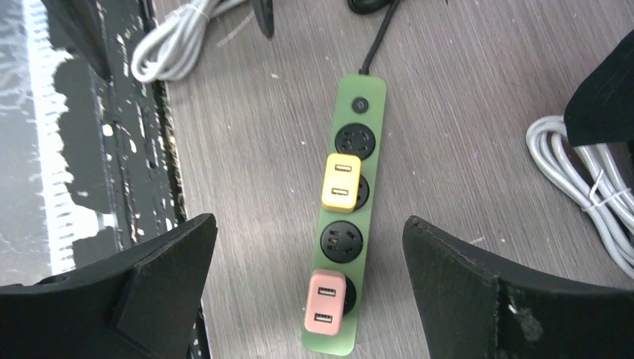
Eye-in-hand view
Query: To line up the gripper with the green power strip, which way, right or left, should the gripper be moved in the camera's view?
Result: right
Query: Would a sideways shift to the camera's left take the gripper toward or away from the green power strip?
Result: away from
